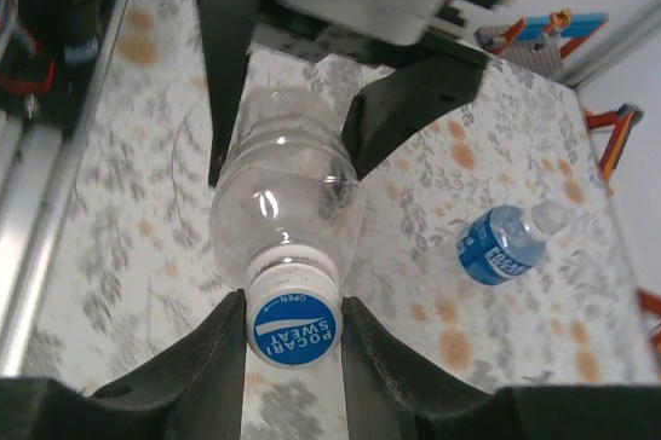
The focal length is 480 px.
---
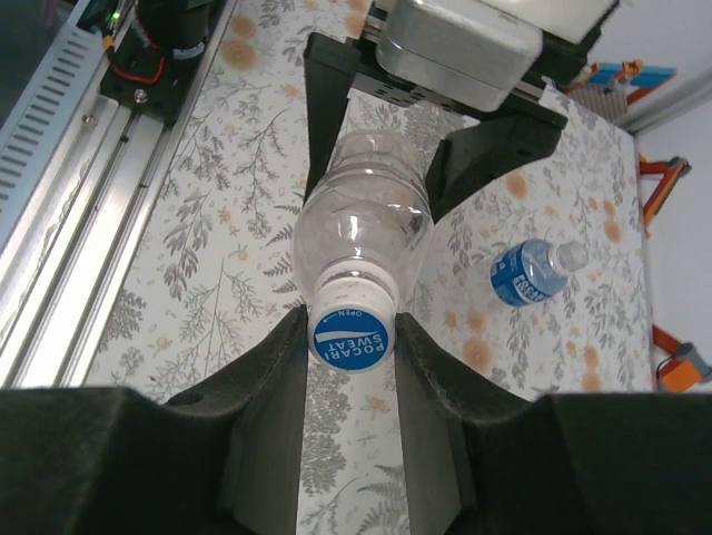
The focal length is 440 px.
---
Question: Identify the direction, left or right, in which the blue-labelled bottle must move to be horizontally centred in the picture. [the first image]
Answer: left

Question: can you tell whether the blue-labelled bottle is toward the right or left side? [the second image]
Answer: right

